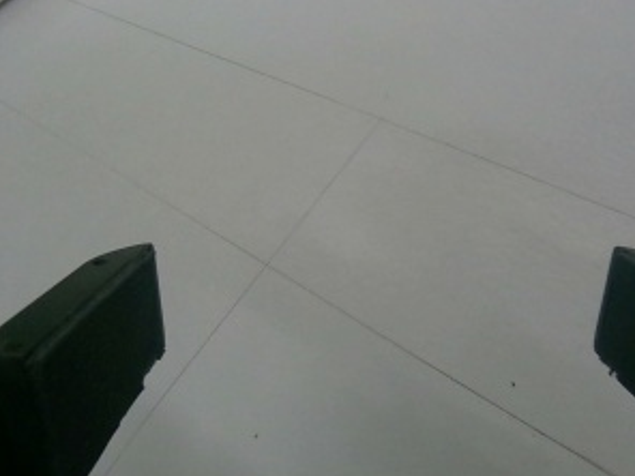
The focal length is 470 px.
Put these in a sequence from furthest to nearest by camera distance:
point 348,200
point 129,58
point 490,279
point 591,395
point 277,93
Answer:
point 129,58 > point 277,93 > point 348,200 > point 490,279 > point 591,395

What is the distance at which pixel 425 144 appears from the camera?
22.1 cm

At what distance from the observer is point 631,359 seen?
83mm

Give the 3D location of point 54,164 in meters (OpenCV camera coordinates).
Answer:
(-0.149, -0.042, 0.268)

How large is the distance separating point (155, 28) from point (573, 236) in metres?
0.282

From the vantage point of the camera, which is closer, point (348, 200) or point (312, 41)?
point (348, 200)

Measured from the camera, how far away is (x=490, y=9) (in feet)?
0.841

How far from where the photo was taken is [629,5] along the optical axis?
23.7 cm

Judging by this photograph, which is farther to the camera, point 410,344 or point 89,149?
point 89,149

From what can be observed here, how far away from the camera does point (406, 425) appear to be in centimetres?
16.4

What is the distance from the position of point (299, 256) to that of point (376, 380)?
63 mm

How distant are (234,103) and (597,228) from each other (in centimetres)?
19.1

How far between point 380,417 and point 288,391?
0.119 feet

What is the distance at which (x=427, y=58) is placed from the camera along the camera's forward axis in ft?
0.814

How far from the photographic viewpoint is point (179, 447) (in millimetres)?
178

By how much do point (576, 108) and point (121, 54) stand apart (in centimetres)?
27.1

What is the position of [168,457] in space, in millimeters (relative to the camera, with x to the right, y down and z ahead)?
(-56, 83, 177)

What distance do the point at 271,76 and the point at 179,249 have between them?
0.114m

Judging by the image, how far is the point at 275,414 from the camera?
176 millimetres

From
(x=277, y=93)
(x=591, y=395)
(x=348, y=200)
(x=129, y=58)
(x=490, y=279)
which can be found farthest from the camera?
(x=129, y=58)

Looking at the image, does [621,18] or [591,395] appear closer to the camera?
[591,395]

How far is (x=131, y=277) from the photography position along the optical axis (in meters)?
0.083

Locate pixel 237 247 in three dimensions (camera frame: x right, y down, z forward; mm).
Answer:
(-37, 4, 216)
